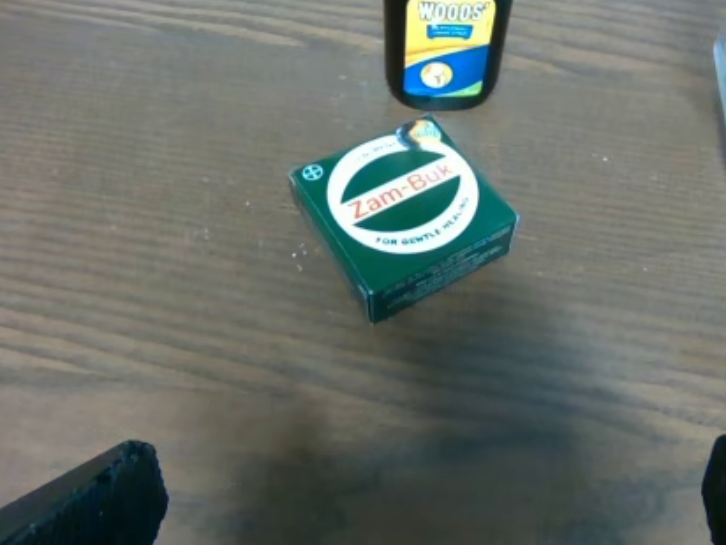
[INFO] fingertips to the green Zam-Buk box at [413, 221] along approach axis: 4.9 inches
